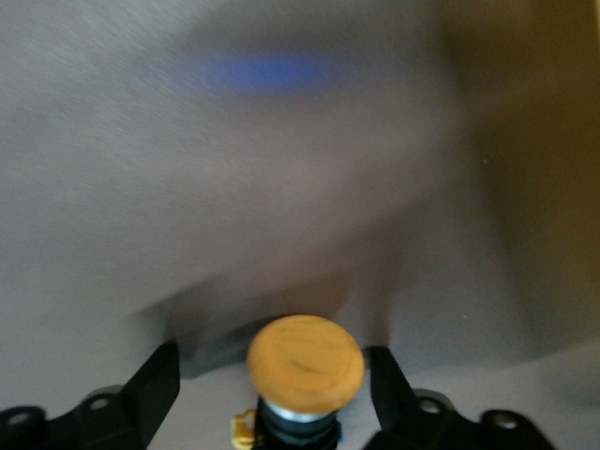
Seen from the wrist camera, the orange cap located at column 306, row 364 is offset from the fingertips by 0.01 meters right.
